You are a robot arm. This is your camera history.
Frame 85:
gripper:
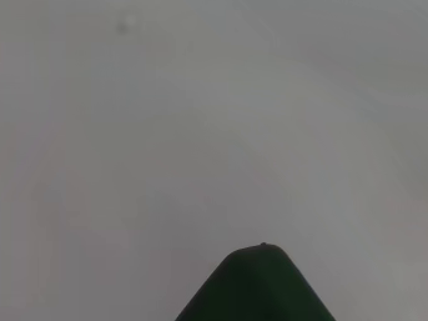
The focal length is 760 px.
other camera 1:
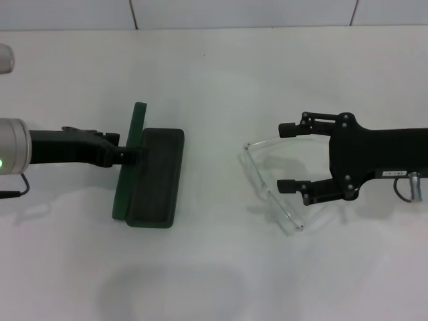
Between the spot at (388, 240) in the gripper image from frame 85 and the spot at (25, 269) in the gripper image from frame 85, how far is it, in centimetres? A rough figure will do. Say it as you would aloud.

sixteen centimetres

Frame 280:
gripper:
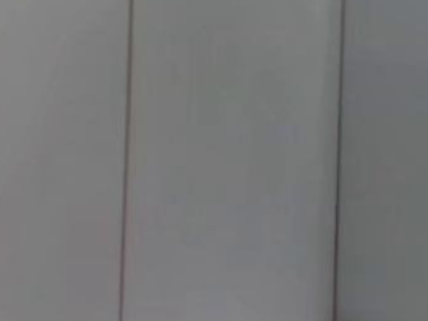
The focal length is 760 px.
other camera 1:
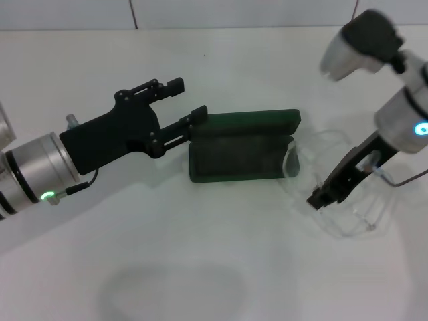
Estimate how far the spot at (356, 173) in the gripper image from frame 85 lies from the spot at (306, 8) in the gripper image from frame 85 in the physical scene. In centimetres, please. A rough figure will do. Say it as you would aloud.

fourteen centimetres

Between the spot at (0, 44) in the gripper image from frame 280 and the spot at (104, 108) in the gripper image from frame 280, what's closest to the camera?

the spot at (0, 44) in the gripper image from frame 280

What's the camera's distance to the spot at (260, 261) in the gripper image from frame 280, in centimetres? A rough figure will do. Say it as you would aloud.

seventy-three centimetres

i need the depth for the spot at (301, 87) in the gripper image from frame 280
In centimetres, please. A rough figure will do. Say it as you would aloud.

seventy-eight centimetres

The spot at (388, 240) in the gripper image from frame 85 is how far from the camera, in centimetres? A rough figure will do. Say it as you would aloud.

thirty-five centimetres

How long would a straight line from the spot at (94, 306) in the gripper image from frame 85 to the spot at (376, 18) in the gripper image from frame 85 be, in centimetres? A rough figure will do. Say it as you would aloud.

twenty-nine centimetres

